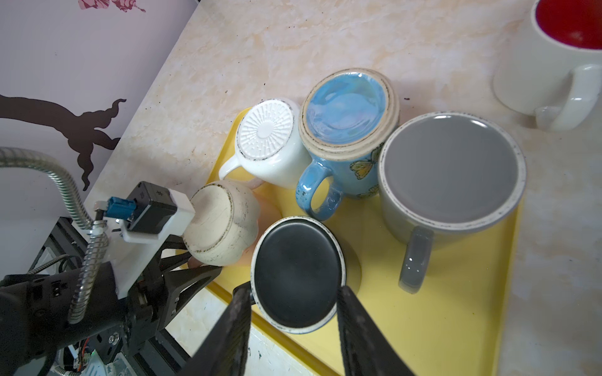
Query: To shove the big grey mug at (449, 169) toward the middle of the image, which side of it do you press on, left or right?
Result: right
Query: If the photo were a map with north at the top, would the black mug at (298, 273) be south of the big grey mug at (449, 169)?
Result: yes
Query: Turned a quarter turn clockwise, would the big grey mug at (449, 169) sit above the cream mug at (218, 224) in the picture?
Result: no
Query: If you spun the picture half a turn, which of the black mug at (298, 273) or the white ribbed mug at (266, 139) would sit higher in the frame?
Result: the black mug
